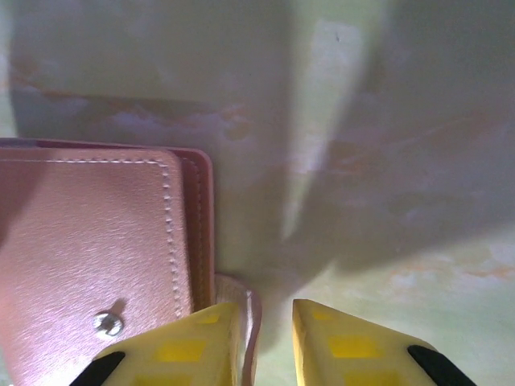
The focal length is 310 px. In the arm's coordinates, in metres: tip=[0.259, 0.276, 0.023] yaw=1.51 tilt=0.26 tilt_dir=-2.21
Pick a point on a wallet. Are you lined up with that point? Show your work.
Wallet: pixel (106, 225)
Where the gripper would land: (271, 297)
Gap right in the picture ≈ -0.041 m
Gap up in the picture ≈ 0.031 m
Picture right, in the arm's axes = (cos(yaw), sin(yaw)) = (cos(1.51), sin(1.51)) = (0.061, 0.998)
Picture up, in the arm's axes = (-sin(yaw), cos(yaw)) = (-0.998, 0.061)
Move = gap right × picture right + gap up × picture up = -0.041 × (0.061, 0.998) + 0.031 × (-0.998, 0.061) = (-0.033, -0.039) m
Goal = tip + move = (0.259, 0.276) + (-0.033, -0.039) = (0.226, 0.237) m
Length of the move = √((-0.033)² + (-0.039)²) = 0.051 m
Lined up (within 0.02 m)? 0.051 ≥ 0.02, so no
